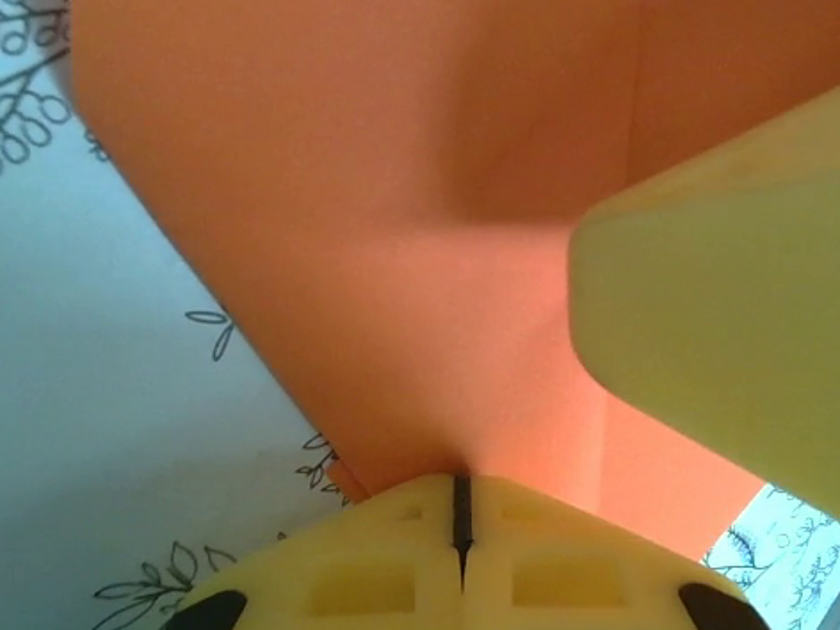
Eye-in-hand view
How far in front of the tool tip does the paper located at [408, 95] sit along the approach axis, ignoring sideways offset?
0.6 centimetres
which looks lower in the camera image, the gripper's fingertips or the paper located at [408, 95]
The gripper's fingertips
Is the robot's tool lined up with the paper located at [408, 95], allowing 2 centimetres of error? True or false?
False
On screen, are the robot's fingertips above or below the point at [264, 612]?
Above
